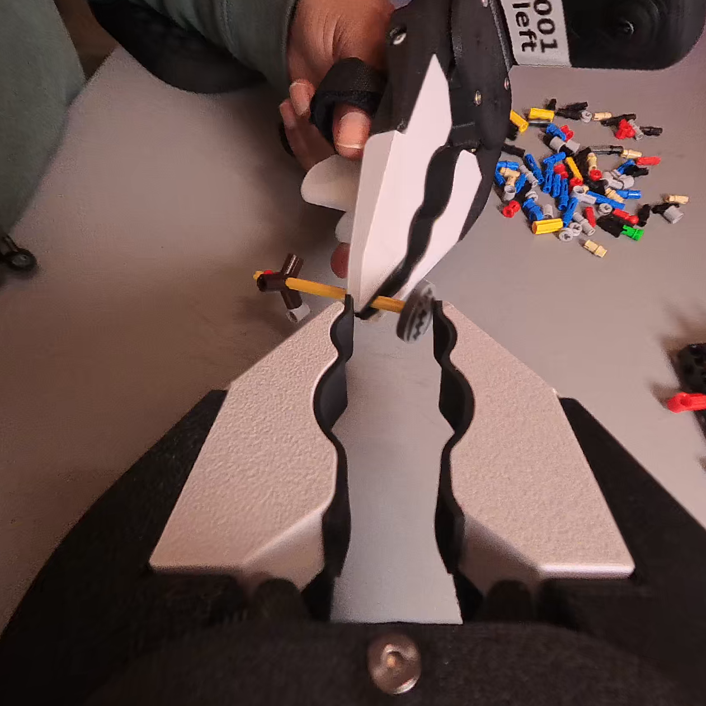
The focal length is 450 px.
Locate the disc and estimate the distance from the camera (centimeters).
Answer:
(414, 311), 14.7 centimeters

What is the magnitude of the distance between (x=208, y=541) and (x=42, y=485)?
6.47 inches

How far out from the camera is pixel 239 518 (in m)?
0.07

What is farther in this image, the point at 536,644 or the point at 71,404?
the point at 71,404

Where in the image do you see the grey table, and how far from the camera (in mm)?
[139,203], 268 mm

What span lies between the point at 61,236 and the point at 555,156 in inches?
11.53

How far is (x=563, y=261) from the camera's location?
0.24 metres

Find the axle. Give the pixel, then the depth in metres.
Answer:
(325, 290), 0.180 metres

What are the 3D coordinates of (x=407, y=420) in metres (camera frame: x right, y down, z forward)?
(0.026, 0.031, 0.203)

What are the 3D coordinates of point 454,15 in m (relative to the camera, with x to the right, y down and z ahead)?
(0.041, -0.133, 0.172)

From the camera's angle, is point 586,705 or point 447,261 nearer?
point 586,705

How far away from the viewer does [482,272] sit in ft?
0.79

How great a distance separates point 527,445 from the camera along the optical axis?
0.08 meters

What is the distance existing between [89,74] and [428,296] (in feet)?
1.06

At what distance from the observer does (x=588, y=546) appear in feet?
0.20

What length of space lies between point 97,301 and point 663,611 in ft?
0.83

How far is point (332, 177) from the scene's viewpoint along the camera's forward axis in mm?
189

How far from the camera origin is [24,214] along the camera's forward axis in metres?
0.27

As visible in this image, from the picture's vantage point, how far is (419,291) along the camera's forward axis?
0.14 meters
